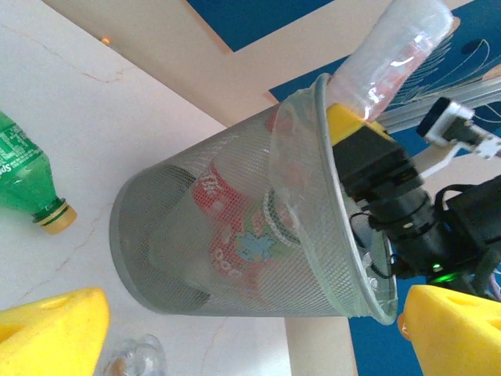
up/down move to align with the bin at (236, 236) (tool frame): down: 8.4 centimeters
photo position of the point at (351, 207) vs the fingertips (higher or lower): higher
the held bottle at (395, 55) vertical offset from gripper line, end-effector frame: up: 6.1 centimeters
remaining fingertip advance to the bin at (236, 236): 15.6 centimeters
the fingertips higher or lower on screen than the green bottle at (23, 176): lower
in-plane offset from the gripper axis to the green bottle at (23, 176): left: 18.6 centimeters and down: 2.6 centimeters
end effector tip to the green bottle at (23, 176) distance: 24.3 centimeters
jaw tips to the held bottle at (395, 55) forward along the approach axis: 21.8 centimeters
